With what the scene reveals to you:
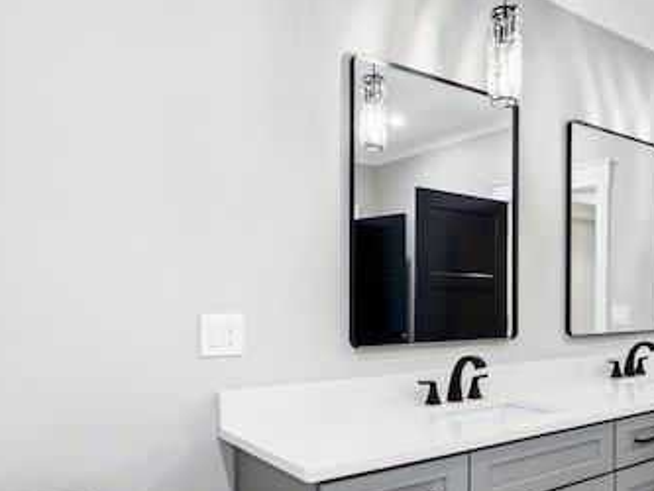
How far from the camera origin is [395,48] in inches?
89.3

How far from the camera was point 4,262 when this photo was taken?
1661 mm

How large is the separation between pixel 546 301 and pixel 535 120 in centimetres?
77

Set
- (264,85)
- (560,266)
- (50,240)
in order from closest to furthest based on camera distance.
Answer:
(50,240) → (264,85) → (560,266)

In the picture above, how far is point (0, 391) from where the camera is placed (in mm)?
1630

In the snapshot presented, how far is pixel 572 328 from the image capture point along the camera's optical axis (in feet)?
8.64

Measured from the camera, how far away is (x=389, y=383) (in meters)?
2.13

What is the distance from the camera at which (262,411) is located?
1.90 m

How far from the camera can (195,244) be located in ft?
6.15

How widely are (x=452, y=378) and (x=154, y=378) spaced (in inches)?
39.2

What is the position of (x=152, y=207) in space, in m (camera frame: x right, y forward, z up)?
(-0.45, 1.83, 0.10)

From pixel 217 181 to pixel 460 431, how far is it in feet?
3.27

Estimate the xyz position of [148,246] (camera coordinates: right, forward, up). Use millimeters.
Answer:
(-465, 1819, -11)

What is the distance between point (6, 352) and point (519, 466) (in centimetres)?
134

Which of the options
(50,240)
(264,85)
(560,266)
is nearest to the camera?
(50,240)

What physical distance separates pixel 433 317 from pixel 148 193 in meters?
1.02

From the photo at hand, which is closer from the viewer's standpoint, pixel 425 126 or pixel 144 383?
pixel 144 383

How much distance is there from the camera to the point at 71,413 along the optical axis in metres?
1.70

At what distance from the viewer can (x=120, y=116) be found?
1.82m

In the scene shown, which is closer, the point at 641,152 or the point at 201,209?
the point at 201,209

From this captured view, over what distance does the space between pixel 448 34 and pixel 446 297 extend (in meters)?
0.99

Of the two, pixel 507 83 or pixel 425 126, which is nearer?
pixel 507 83

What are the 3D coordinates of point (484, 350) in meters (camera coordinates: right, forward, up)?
(0.62, 2.38, -0.41)
